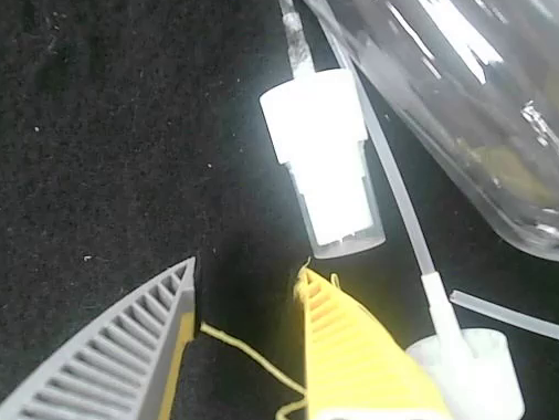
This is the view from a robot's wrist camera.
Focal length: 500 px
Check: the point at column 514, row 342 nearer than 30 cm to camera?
Yes.
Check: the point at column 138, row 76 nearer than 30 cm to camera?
Yes.
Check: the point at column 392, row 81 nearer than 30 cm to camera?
Yes.
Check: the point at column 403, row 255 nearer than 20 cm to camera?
Yes.
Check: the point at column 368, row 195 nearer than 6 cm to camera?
No.
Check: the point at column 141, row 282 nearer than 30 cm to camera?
Yes.
